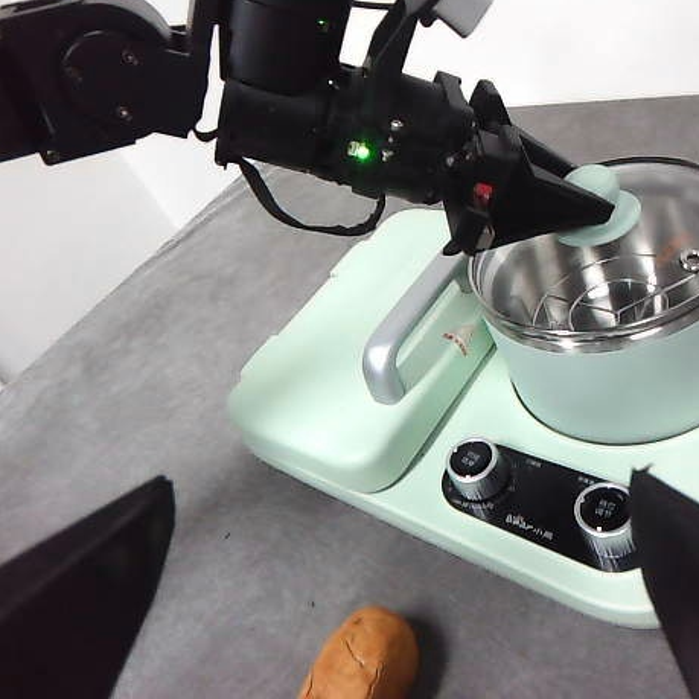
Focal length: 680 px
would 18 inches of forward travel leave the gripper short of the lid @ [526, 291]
no
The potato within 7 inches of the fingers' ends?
no
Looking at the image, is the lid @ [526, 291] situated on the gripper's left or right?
Right, as far as I can tell.
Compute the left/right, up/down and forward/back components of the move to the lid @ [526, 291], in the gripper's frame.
You'd move 3.0 inches to the right, 2.2 inches down and 11.4 inches forward.
